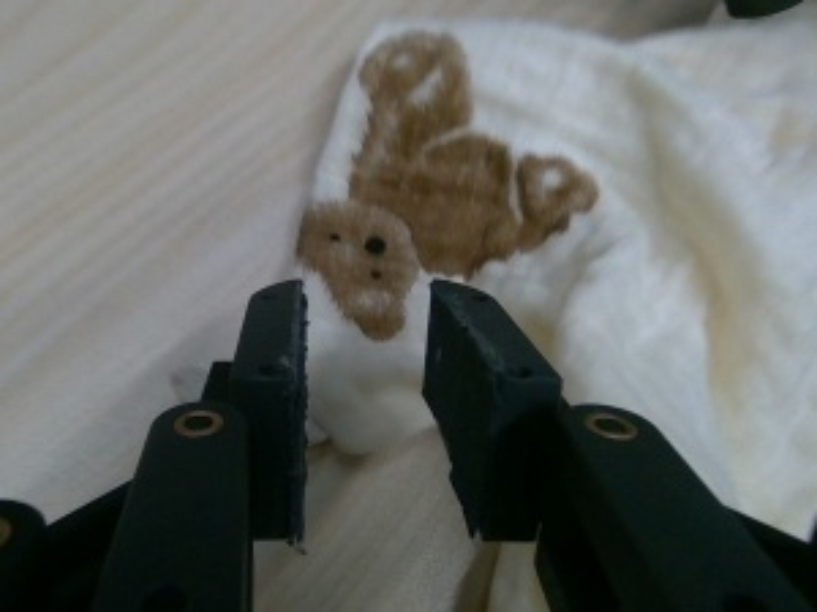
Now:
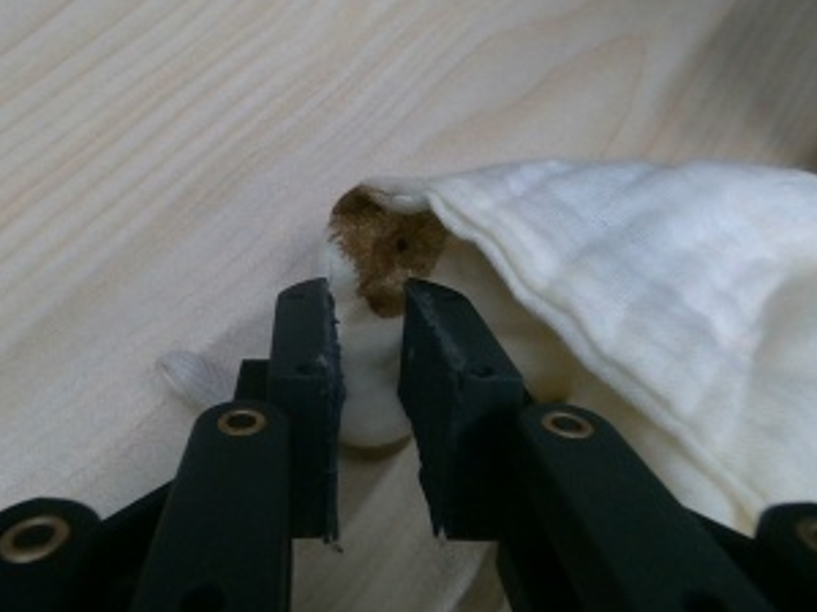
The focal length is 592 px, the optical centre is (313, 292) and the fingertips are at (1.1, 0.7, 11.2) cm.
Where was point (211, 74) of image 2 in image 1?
[223, 113]
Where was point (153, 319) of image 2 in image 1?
[167, 337]
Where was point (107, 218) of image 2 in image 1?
[124, 243]
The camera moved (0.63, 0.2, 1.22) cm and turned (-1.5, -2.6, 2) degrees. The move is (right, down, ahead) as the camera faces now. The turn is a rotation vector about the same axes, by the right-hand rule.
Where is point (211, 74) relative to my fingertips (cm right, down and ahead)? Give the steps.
Match in image 1: (223, 113)
Lens distortion: small
Corrected for the turn = (223, 113) rotated by (1.5, 2.6, -2) degrees = (243, 100)
Disparity in x = 243 − 211 = 32 px
Pixels from centre = 243 − 313 = -70 px
Depth = (focal length × move right − pixels from centre × move ahead) / disparity = (592 × 0.63 − (-70) × 1.22) / 32 = (372.96 − (-85.4)) / 32 = 458.36 / 32 = 14.3 cm
Right of the camera = (x − centre x) × depth / focal length = (211 − 313) × 14.3 / 592 = -2.5 cm
Down from the camera = (y − centre y) × depth / focal length = (74 − 292) × 14.3 / 592 = -5.3 cm
From the fingertips = (right, down, depth) − fingertips = (-2.5, -5.3, 14.3) − (1.1, 0.7, 11.2) = (-3.6, -6.0, 3.1) cm
Between the fingers? no
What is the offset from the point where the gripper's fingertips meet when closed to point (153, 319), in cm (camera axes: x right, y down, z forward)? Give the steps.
Match in image 1: (167, 337)
Lens distortion: small
Corrected for the turn = (167, 337) rotated by (1.5, 2.6, -2) degrees = (197, 326)
Disparity in x = 197 − 153 = 44 px
Pixels from centre = 197 − 313 = -116 px
Depth = (focal length × move right − pixels from centre × move ahead) / disparity = (592 × 0.63 − (-116) × 1.22) / 44 = (372.96 − (-141.52)) / 44 = 514.48 / 44 = 11.7 cm
Right of the camera = (x − centre x) × depth / focal length = (153 − 313) × 11.7 / 592 = -3.2 cm
Down from the camera = (y − centre y) × depth / focal length = (319 − 292) × 11.7 / 592 = 0.5 cm
From the fingertips = (right, down, depth) − fingertips = (-3.2, 0.5, 11.7) − (1.1, 0.7, 11.2) = (-4.3, -0.2, 0.5) cm
Between the fingers? maybe
